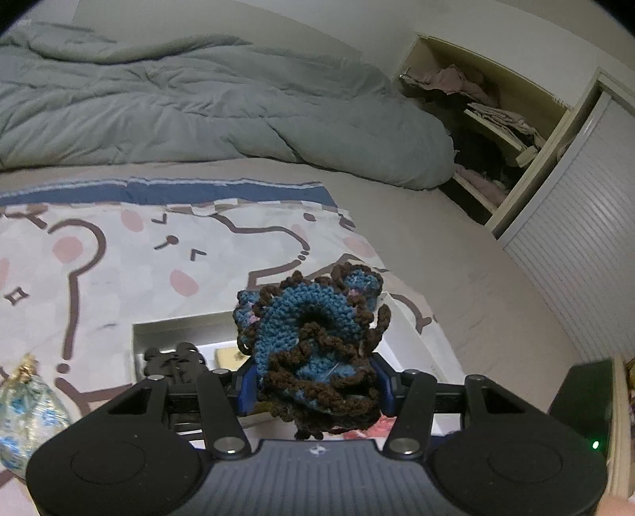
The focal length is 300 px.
Q: What's the extra depth of pixel (232, 48) beyond pixel (331, 365)?
A: 543 mm
Q: Taking depth into account, what's the distance between pixel (369, 216) and pixel (513, 200)?
A: 630 mm
Q: Is the distance from the camera to pixel (513, 200) greater than the distance to pixel (369, 216)?
A: yes
Q: depth of pixel (235, 87)
A: 576 mm
Q: Pixel (188, 325) closer than 400 mm to the lens?
A: yes
